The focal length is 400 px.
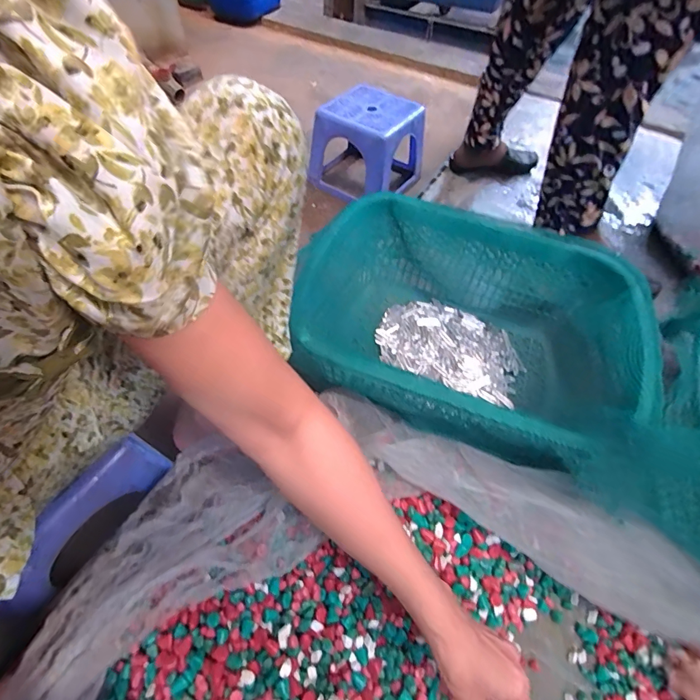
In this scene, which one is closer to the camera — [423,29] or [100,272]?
[100,272]

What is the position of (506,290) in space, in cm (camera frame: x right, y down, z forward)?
(26.9, -10.3, 68.9)

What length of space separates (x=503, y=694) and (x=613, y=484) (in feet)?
0.761

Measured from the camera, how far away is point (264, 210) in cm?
35.5

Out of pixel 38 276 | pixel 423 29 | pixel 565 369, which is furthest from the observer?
pixel 423 29

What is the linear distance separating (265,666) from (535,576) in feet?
1.077

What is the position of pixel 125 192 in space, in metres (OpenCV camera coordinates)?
(-0.079, -0.055, 0.140)

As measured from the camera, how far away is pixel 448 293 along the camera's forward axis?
728 millimetres

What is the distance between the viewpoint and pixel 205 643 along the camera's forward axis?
0.416 m

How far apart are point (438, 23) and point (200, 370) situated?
234.8 centimetres

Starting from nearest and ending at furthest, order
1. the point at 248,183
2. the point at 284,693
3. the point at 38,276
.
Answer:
the point at 38,276 < the point at 248,183 < the point at 284,693

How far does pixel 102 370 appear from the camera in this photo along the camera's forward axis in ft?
1.233

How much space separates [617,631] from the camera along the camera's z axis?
472 millimetres

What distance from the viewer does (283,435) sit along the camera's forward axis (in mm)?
298

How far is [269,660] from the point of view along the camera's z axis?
0.411 m

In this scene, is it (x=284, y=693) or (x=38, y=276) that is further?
(x=284, y=693)

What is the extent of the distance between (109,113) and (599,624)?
657mm

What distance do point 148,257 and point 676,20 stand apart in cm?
67.5

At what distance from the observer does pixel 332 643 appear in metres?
0.426

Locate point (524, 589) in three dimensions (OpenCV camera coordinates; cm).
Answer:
(21.1, 29.0, 48.4)

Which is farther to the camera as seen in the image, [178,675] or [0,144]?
[178,675]

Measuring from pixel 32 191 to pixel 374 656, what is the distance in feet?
1.601

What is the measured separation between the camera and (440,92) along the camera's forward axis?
1588mm
